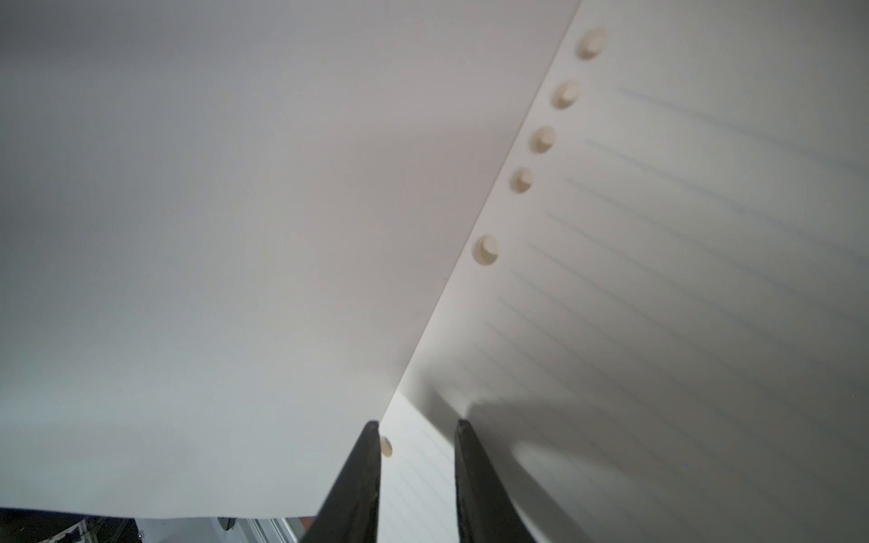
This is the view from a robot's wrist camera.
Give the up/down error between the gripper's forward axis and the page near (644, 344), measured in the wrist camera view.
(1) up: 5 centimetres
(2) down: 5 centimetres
1
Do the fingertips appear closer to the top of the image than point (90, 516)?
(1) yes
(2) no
1
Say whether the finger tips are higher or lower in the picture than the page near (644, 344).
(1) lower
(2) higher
1
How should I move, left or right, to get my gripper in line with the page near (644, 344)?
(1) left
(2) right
2
